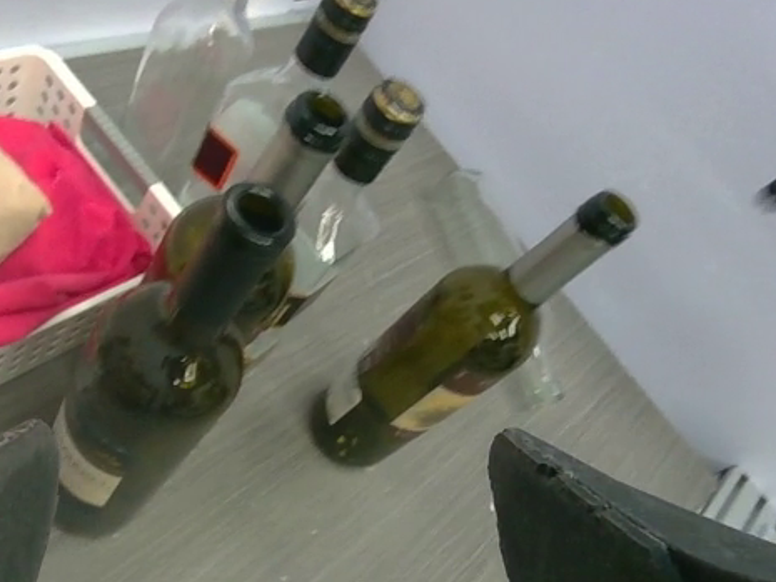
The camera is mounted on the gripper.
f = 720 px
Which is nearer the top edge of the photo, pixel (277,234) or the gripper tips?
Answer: Pixel (277,234) is nearer the top of the photo than the gripper tips.
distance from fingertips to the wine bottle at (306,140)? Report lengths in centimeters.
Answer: The gap is 18.8 centimeters.
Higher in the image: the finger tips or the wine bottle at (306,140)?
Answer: In the image, the wine bottle at (306,140) appears higher than the finger tips.
